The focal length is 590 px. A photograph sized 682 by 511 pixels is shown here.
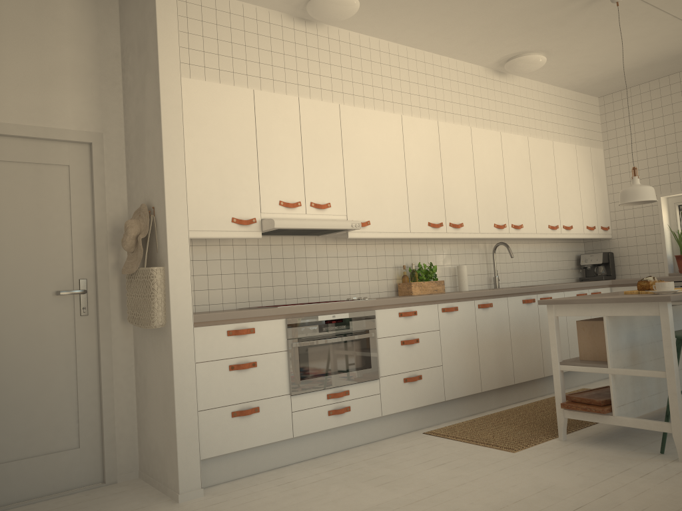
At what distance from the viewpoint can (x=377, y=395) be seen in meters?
3.86

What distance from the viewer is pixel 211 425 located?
315cm

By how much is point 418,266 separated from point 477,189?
852 millimetres

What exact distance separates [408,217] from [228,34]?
182cm

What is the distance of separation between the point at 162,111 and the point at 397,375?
223 cm

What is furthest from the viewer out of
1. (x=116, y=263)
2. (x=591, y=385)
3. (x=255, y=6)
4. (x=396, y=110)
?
(x=591, y=385)

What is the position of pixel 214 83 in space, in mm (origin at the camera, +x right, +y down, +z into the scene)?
(-772, -1026, 3611)

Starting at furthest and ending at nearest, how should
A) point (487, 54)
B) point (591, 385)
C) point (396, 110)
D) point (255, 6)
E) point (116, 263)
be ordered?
point (591, 385) → point (487, 54) → point (396, 110) → point (255, 6) → point (116, 263)

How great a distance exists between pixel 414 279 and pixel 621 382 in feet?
5.66

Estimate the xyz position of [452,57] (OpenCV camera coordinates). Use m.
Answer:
(0.94, -1.63, 4.97)

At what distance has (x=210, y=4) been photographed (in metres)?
3.65

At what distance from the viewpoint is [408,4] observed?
3982 millimetres

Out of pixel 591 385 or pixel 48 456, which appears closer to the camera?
pixel 48 456

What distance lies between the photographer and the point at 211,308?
12.5ft

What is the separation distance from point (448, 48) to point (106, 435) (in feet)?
12.3

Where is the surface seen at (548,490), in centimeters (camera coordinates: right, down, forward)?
(98, 113, 279)

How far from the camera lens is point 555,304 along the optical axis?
3588 mm

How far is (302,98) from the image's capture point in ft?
13.1

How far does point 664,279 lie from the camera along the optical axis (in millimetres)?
5293

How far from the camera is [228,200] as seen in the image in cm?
359

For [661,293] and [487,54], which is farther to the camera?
[487,54]

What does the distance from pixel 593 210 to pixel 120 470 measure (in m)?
5.00

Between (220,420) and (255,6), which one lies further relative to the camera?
(255,6)
